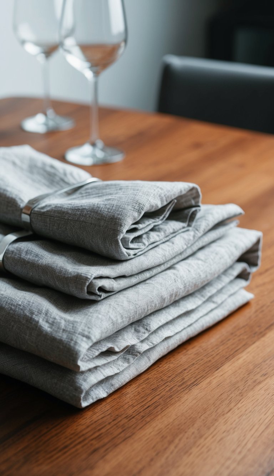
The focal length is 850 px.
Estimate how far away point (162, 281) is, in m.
0.67
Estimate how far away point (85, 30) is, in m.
0.93
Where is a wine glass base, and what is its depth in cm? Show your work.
Location: (94, 154)
Edge pixels: (65, 154), (124, 154)
Apparent size = 124 - 65 = 59 px
Actual size ~ 7.1 cm
Distance from the camera = focal length * actual size / apparent size = 850 * 7.1 / 59 = 102.3 cm
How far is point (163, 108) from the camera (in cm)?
136.1
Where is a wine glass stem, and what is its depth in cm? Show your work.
Location: (94, 109)
Edge pixels: (94, 74), (94, 143)
Apparent size = 143 - 74 = 69 px
Actual size ~ 8.4 cm
Distance from the camera = focal length * actual size / apparent size = 850 * 8.4 / 69 = 103.5 cm
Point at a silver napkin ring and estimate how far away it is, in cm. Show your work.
Location: (44, 196)
Edge pixels: (21, 217), (95, 177)
Apparent size = sqrt((95 - 21)**2 + (217 - 177)**2) = 84 px
Actual size ~ 7.1 cm
Distance from the camera = focal length * actual size / apparent size = 850 * 7.1 / 84 = 71.8 cm
